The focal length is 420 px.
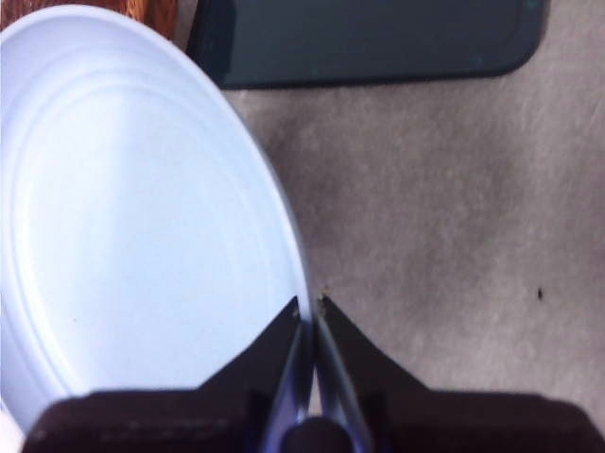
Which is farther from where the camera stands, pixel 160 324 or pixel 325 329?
pixel 160 324

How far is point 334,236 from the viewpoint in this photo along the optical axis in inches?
10.99

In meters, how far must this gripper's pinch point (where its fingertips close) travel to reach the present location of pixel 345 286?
0.148

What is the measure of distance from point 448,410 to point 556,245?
20.1 cm

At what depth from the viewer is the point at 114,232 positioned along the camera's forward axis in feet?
0.601

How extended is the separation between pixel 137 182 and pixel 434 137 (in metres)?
0.176

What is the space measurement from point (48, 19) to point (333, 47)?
0.196 m

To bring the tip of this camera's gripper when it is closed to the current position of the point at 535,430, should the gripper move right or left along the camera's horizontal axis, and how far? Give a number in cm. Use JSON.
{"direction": "right", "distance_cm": 2.7}

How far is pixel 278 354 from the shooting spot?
9.3cm

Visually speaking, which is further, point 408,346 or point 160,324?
point 408,346

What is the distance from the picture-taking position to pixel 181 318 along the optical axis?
0.577 feet

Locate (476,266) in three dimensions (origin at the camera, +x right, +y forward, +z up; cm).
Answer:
(9.3, 23.8, -2.3)

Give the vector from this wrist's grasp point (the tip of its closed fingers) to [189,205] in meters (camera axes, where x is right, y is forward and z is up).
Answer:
(-0.047, 0.038, 0.037)

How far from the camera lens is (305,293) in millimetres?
115

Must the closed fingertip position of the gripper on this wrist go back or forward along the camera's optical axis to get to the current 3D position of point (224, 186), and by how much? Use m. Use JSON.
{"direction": "forward", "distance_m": 0.027}

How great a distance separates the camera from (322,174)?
0.958 feet

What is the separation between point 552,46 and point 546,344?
0.165 meters

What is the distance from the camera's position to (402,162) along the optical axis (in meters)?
0.269

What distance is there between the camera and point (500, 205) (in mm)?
239

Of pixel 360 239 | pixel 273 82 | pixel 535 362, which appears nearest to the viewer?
pixel 535 362

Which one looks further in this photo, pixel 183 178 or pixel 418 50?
pixel 418 50

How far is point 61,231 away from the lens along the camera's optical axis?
19.5cm

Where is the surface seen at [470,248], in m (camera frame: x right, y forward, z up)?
(0.090, 0.241, -0.013)

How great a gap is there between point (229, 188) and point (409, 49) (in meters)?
0.185

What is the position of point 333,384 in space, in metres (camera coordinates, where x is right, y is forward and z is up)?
(0.005, 0.098, -0.037)

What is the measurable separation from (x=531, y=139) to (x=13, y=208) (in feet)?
0.878

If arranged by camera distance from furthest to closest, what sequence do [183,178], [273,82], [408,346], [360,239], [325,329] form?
[273,82], [360,239], [408,346], [183,178], [325,329]
